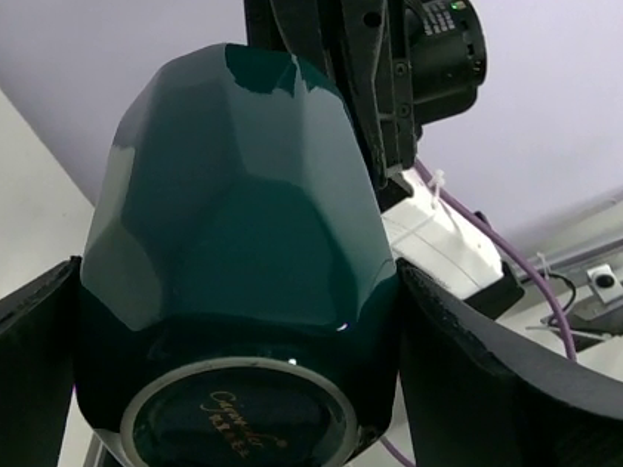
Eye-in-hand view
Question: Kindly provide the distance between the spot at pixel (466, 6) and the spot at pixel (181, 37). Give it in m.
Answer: 0.490 m

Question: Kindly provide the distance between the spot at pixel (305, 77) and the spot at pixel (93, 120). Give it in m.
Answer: 0.697 m

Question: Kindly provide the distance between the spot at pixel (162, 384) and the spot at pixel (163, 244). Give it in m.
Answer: 0.026 m

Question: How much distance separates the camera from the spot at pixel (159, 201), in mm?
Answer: 117 mm

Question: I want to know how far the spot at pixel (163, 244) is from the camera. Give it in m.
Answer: 0.109 m

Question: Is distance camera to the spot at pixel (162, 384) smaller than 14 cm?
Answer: yes

